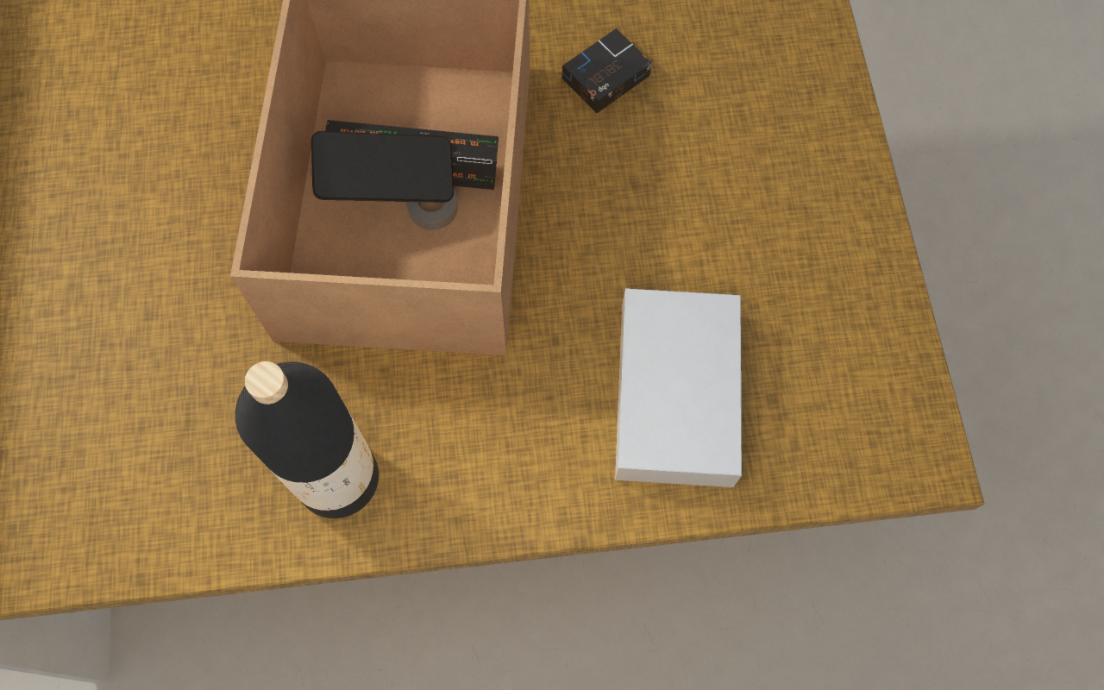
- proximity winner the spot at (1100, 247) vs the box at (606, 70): box at (606, 70)
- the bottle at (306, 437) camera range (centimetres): 86.2
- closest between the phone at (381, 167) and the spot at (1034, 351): phone at (381, 167)
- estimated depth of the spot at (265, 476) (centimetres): 110.2
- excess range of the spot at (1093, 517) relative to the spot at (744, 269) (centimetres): 54.1
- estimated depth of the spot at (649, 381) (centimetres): 109.0
